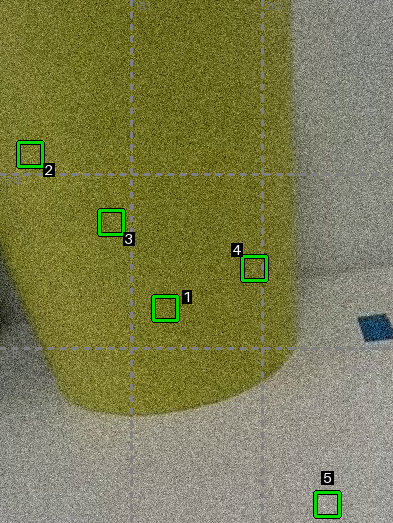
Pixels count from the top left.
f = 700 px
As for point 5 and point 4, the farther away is point 4.
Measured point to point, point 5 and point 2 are 0.209 m apart.
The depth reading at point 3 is 0.347 m.
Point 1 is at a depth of 0.366 m.
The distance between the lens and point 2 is 0.338 m.
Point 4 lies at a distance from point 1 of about 0.054 m.
